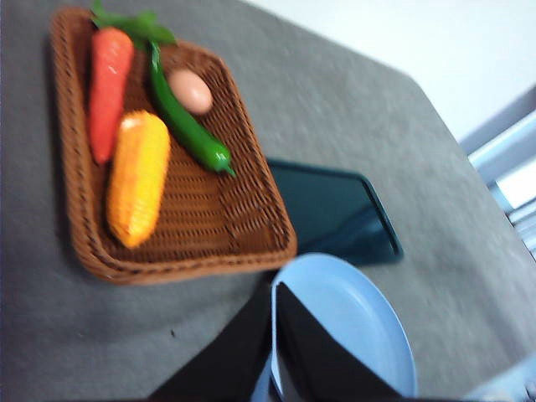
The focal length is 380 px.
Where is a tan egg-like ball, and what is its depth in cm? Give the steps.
Position in the image: (192, 90)
Edge pixels: (172, 72), (209, 109)
Size in the image = √((209 − 172)² + (109 − 72)²) = 52 px
Actual size ≈ 5.8 cm
Depth = focal length × actual size ÷ size in the image = 380 × 5.8 ÷ 52 = 42.4 cm
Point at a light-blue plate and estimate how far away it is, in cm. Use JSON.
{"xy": [359, 317], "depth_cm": 45.4}
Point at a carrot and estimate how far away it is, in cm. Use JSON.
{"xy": [108, 84], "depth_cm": 36.0}
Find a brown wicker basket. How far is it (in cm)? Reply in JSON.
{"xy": [252, 231], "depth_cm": 38.8}
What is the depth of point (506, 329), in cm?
65.2
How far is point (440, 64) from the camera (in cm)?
114.0
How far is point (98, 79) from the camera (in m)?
0.36
